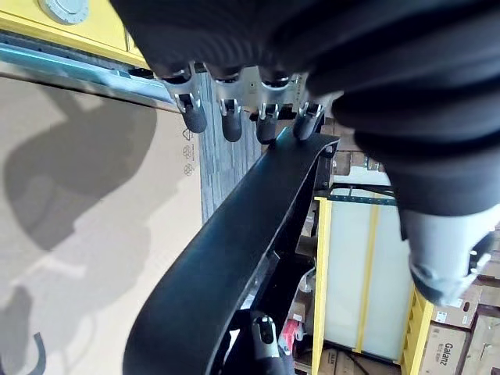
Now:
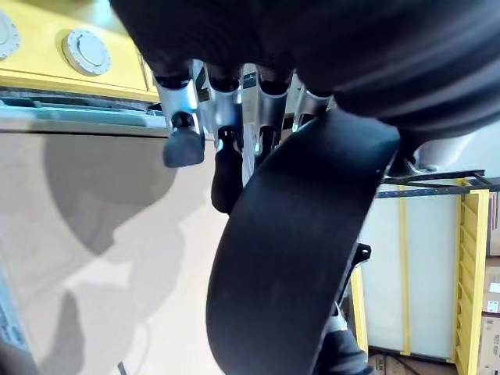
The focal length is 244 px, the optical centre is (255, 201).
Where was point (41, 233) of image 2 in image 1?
out of view
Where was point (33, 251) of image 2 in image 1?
out of view
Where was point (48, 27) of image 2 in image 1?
out of view
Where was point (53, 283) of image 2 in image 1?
out of view
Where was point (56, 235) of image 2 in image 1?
out of view
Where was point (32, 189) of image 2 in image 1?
out of view
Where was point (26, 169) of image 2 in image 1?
out of view
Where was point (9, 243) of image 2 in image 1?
out of view
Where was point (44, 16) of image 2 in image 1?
out of view
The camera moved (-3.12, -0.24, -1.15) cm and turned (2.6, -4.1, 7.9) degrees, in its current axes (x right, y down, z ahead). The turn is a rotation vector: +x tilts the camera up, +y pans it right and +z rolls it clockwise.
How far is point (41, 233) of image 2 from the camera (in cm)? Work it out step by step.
In image 1: out of view, so can't triangulate
Depth by eye: about 20.4 cm
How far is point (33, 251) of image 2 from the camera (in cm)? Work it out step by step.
In image 1: out of view, so can't triangulate
Depth by eye: about 19.9 cm
